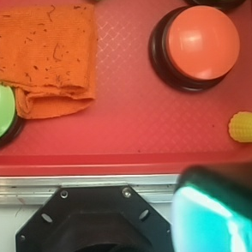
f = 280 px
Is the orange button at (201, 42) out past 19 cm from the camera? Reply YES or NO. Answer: YES
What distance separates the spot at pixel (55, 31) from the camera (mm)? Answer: 261 mm
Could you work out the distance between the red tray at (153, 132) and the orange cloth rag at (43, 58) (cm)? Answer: 13.4 cm
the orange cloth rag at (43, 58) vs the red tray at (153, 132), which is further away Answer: the red tray
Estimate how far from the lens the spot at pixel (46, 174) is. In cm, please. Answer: 27.1 cm
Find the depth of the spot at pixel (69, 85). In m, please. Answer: 0.246 m
